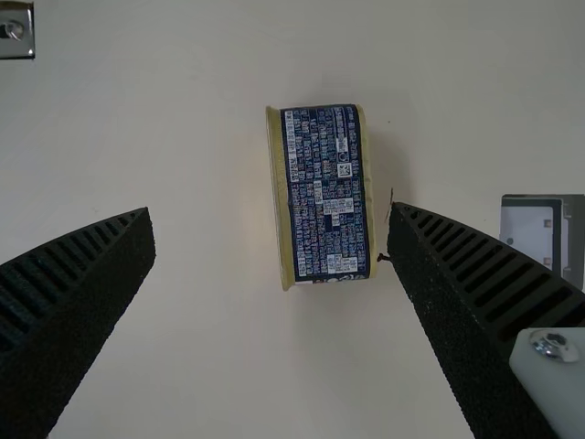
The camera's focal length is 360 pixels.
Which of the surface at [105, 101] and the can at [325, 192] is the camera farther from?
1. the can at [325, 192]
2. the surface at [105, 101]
2
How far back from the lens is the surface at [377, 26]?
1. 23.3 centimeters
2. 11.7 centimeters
1
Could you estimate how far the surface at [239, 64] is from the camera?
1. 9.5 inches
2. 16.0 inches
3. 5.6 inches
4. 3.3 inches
1
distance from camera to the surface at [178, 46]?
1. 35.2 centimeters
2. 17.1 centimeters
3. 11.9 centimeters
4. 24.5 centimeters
4
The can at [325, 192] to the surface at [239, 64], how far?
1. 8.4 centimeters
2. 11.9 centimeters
2
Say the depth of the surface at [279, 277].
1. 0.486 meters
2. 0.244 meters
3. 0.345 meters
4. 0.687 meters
2
